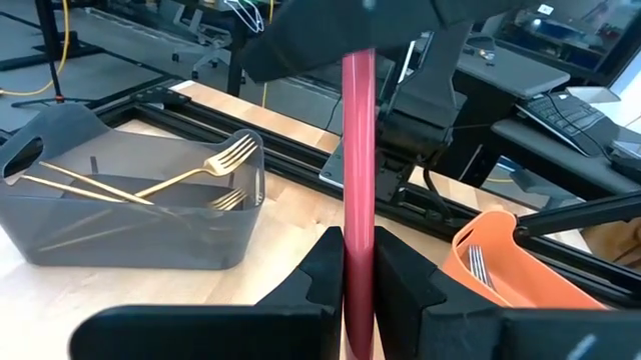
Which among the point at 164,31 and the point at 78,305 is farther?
the point at 164,31

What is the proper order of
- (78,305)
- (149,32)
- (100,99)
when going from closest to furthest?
(78,305)
(100,99)
(149,32)

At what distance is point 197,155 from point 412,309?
346mm

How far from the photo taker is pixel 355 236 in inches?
3.50

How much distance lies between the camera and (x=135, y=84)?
2.267 meters

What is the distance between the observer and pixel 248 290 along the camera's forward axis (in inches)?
11.45

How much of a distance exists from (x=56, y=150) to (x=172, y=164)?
103mm

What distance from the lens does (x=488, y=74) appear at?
690 mm

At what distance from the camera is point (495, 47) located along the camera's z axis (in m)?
0.952

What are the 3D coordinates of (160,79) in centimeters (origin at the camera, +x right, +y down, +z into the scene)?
(-123.2, -78.8, 244.0)

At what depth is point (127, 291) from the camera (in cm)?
26.2

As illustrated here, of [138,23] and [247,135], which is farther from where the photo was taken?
[138,23]

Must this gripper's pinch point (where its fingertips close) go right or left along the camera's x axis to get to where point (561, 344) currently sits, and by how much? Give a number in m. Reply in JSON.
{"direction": "right", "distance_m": 0.016}

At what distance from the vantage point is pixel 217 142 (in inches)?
17.43

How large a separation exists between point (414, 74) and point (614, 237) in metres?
0.903

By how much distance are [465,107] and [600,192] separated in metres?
0.300

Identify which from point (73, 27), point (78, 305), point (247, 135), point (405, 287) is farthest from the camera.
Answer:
point (73, 27)

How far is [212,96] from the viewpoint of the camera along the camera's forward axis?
0.577m

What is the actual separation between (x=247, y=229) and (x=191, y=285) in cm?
6.9

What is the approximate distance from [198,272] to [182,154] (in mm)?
141

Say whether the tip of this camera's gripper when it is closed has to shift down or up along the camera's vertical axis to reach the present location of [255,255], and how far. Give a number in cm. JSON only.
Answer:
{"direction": "down", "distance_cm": 5.3}

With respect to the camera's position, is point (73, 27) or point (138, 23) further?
point (138, 23)

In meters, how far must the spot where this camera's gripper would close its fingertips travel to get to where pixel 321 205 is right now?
0.306

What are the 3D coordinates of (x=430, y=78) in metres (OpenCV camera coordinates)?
(0.116, -0.115, 0.353)

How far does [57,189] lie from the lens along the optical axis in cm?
27.1

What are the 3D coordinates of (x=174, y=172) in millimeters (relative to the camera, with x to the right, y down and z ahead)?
(-170, -13, 370)

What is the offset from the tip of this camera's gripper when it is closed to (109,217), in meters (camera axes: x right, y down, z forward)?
(-0.171, 0.007, 0.133)
